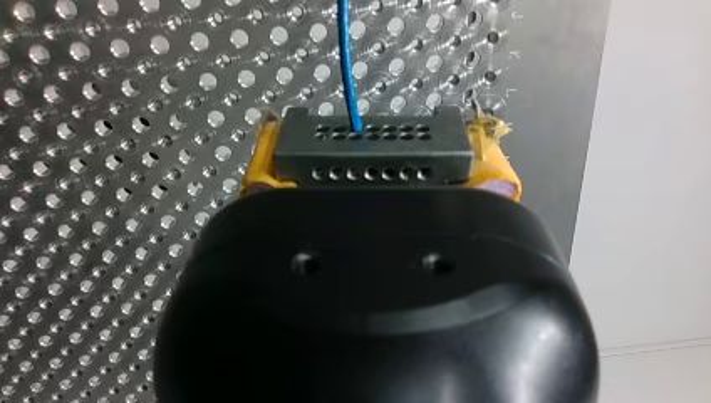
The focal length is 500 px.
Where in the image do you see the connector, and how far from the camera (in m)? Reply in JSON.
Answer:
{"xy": [369, 138], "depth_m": 0.126}

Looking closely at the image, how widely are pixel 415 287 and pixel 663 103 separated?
116.6cm

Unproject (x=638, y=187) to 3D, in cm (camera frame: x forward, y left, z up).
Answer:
(113.3, -63.6, 4.3)

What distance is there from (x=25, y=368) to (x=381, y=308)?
38.1cm

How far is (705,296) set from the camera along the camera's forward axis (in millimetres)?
1313

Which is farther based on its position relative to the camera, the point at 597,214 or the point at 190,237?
the point at 597,214

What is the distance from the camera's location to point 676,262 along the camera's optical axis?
4.111ft

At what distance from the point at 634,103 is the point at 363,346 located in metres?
1.142

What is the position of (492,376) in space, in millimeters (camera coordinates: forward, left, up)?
(70, -19, -24)

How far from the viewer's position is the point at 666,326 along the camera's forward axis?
53.37 inches

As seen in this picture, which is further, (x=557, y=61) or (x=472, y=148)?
(x=557, y=61)

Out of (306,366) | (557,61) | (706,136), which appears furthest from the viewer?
(706,136)

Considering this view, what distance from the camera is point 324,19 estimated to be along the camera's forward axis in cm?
25.8

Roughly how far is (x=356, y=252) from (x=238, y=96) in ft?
0.706

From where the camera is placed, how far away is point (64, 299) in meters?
0.329

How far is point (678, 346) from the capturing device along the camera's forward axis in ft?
4.265

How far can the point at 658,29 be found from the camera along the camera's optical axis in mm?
957

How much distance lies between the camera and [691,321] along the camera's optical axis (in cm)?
135.3
